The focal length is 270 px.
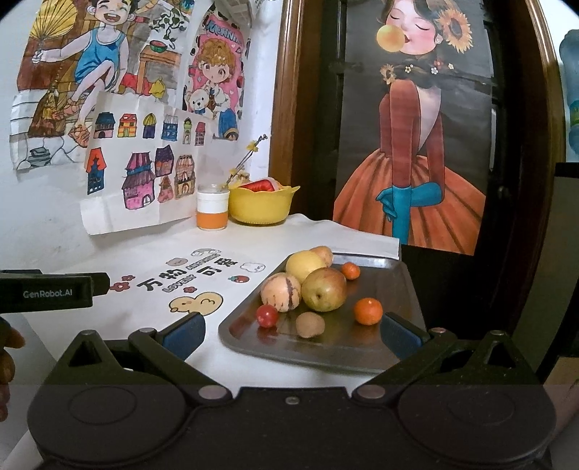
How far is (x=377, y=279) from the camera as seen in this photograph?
40.9 centimetres

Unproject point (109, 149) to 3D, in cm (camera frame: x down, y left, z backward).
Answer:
(-17.8, 32.6, -37.9)

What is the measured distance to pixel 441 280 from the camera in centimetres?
96.5

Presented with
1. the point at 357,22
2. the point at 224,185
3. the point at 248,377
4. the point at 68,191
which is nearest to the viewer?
the point at 248,377

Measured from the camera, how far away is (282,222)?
0.763 m

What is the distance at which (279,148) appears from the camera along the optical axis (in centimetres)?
81.3

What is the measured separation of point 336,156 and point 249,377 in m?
0.910

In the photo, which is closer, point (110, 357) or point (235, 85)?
point (110, 357)

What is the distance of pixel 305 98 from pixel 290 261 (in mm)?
698

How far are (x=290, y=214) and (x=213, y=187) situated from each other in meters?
0.315

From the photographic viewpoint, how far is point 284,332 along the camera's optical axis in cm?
27.2

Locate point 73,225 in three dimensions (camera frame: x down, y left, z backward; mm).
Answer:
(-40, 368, -346)

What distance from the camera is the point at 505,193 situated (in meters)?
0.781

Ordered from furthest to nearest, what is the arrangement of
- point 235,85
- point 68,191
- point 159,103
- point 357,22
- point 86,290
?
point 357,22 → point 235,85 → point 159,103 → point 68,191 → point 86,290

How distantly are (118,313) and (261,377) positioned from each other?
0.619ft

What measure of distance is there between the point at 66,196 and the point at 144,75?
27.8 centimetres

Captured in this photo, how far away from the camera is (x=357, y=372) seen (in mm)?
216

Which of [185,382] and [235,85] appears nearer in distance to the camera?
[185,382]

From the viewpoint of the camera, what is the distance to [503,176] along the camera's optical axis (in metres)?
0.774

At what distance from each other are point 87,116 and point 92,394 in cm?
47.8

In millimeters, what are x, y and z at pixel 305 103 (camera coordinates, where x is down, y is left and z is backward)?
(-496, -48, -829)

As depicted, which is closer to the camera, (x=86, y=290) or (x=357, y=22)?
(x=86, y=290)

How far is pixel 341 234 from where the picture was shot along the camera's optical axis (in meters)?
0.688
